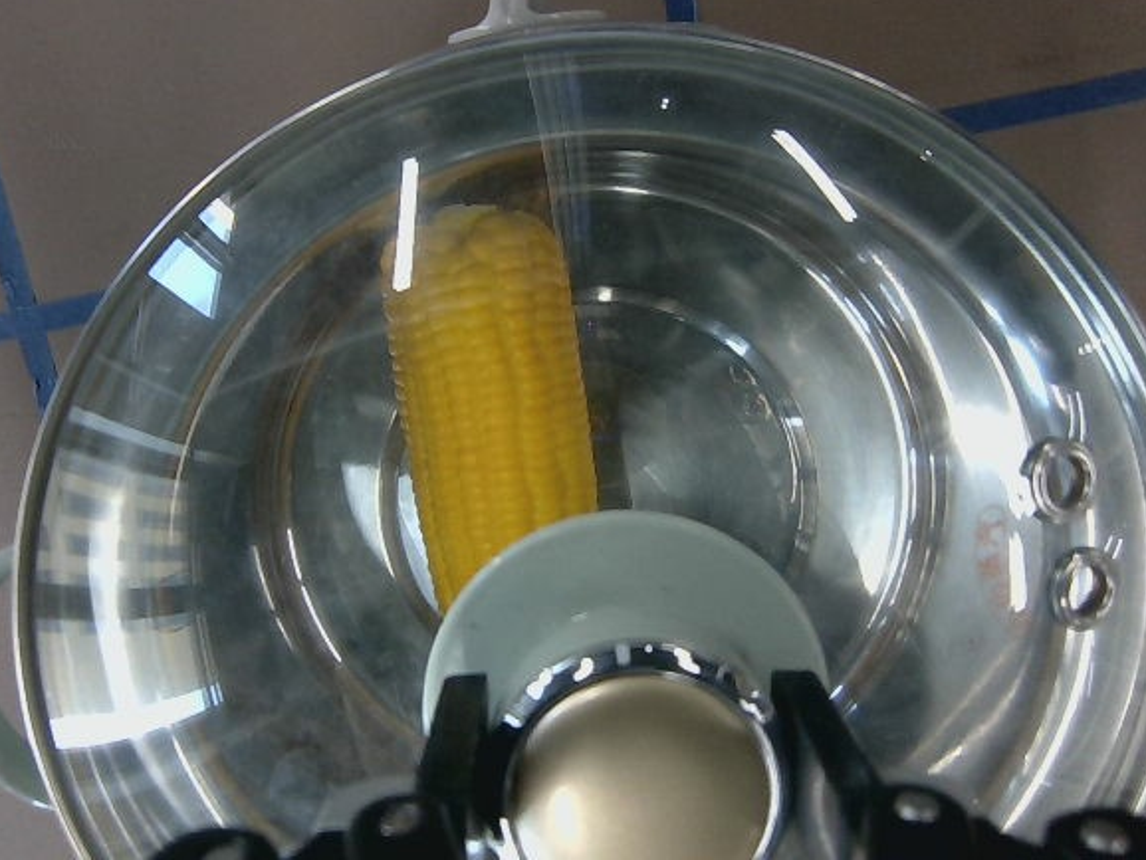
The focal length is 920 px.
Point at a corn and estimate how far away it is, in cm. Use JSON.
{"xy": [482, 329], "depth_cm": 22.5}
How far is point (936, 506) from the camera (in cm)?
24.1
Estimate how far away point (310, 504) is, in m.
0.254
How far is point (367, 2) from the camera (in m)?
0.301
